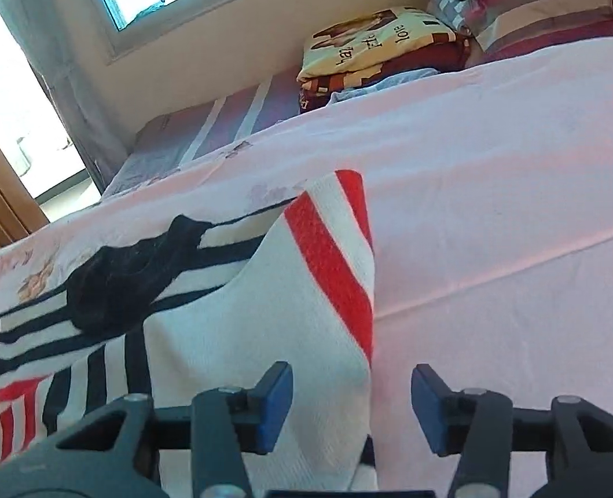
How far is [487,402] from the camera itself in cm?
8.6

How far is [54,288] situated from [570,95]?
0.539m

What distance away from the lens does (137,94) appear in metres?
1.830

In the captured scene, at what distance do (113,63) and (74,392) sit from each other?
192.1cm

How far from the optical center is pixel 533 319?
18.2 centimetres

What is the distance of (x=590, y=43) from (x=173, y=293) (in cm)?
48.6

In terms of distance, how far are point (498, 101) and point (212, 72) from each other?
5.471ft

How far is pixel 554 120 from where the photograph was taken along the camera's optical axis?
0.941 feet

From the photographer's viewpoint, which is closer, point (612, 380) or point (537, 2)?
point (612, 380)

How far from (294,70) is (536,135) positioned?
153.3 cm

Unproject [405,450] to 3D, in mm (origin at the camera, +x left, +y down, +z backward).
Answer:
(-40, 84, -163)

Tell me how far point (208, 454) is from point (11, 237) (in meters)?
2.826

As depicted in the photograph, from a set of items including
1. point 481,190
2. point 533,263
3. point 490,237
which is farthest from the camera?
point 481,190

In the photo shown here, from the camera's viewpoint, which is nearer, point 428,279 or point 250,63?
point 428,279

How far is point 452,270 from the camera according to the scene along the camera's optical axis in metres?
0.224

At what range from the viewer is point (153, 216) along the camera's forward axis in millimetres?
416

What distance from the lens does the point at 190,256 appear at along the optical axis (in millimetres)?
326

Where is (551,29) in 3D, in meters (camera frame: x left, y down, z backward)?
(-0.629, -0.602, -0.909)

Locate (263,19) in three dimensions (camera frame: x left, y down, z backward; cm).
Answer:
(20.1, -95.8, -162.6)

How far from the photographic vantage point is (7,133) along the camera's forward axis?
330.2cm

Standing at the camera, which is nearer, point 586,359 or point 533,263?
point 586,359

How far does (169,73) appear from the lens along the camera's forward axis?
1.771 m

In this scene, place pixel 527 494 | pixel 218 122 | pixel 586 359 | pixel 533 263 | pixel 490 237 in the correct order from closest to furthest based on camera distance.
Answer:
pixel 527 494 < pixel 586 359 < pixel 533 263 < pixel 490 237 < pixel 218 122
